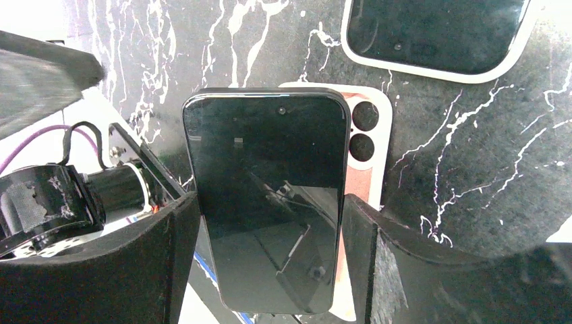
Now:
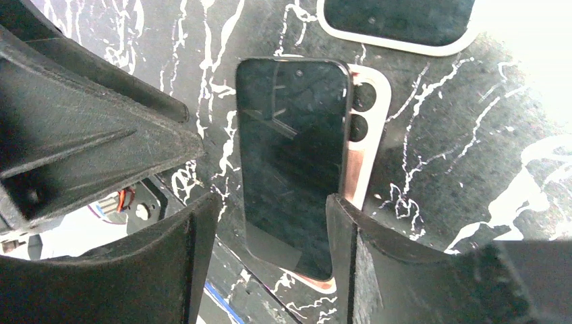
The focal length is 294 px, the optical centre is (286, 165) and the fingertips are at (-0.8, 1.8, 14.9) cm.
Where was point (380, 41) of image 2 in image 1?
[407, 68]
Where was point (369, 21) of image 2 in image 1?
[395, 48]
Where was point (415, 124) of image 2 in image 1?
[447, 154]
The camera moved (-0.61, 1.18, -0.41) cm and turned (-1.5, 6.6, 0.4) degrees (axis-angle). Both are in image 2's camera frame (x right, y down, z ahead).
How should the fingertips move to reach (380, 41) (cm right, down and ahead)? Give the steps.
Same point in image 1: (407, 68)
Lens distortion: small
With the camera's turn undone = (407, 68) rotated by (1.5, -6.6, -0.4) degrees = (369, 63)
Shift in y = 63 − 41 = 22 px
Pixels from centre = 63 − 165 = -102 px
Depth = (focal length × move down − pixels from centre × move ahead) / shift = (294 × 1.18 − (-102) × (-0.41)) / 22 = (346.92 − 41.82) / 22 = 305.1 / 22 = 13.9 cm
Right of the camera = (x − centre x) × depth / focal length = (380 − 286) × 13.9 / 294 = 4.4 cm
Down from the camera = (y − centre y) × depth / focal length = (41 − 165) × 13.9 / 294 = -5.9 cm
Offset = (right, down, depth) − fingertips = (4.4, -5.9, 13.9) − (-0.8, 1.8, 14.9) = (5.2, -7.7, -1.0) cm
If I closed now, would that point be between the fingertips? no
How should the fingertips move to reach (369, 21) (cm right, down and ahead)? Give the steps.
Same point in image 1: (395, 48)
Lens distortion: small
With the camera's turn undone = (395, 48) rotated by (1.5, -6.6, -0.4) degrees = (358, 43)
Shift in y = 43 − 21 = 22 px
Pixels from centre = 43 − 165 = -122 px
Depth = (focal length × move down − pixels from centre × move ahead) / shift = (294 × 1.18 − (-122) × (-0.41)) / 22 = (346.92 − 50.02) / 22 = 296.9 / 22 = 13.5 cm
Right of the camera = (x − centre x) × depth / focal length = (369 − 286) × 13.5 / 294 = 3.8 cm
Down from the camera = (y − centre y) × depth / focal length = (21 − 165) × 13.5 / 294 = -6.6 cm
Offset = (right, down, depth) − fingertips = (3.8, -6.6, 13.5) − (-0.8, 1.8, 14.9) = (4.6, -8.4, -1.4) cm
If I closed now, would that point be between the fingertips? no
